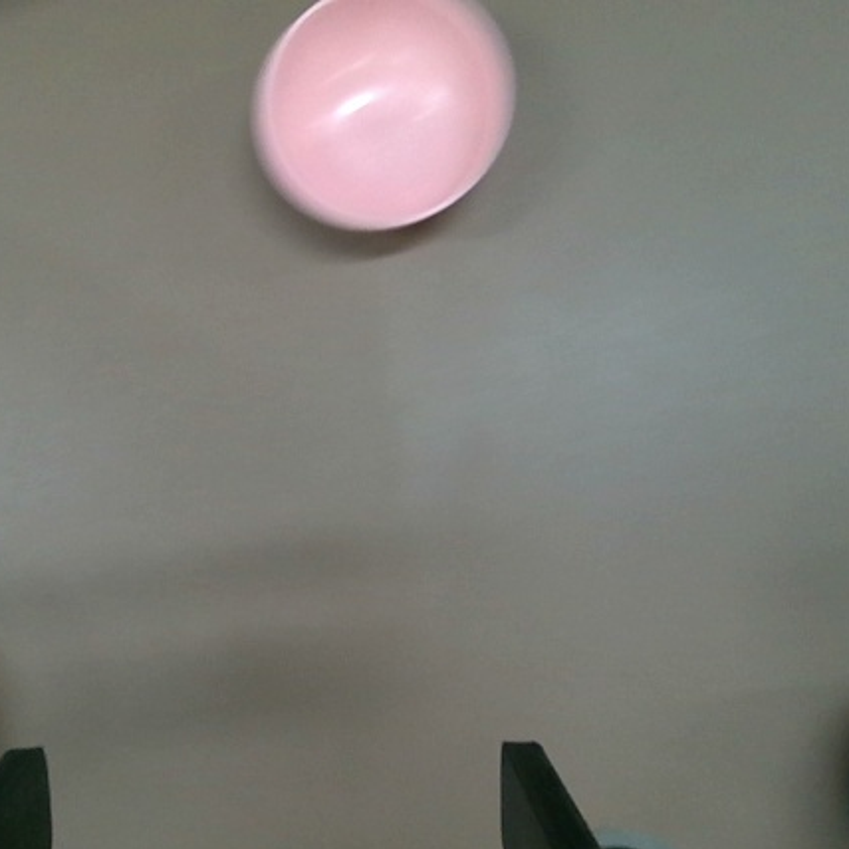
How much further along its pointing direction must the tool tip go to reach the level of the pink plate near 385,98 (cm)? 32 centimeters
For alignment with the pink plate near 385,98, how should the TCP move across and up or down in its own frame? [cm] right by 5 centimeters, then up by 25 centimeters
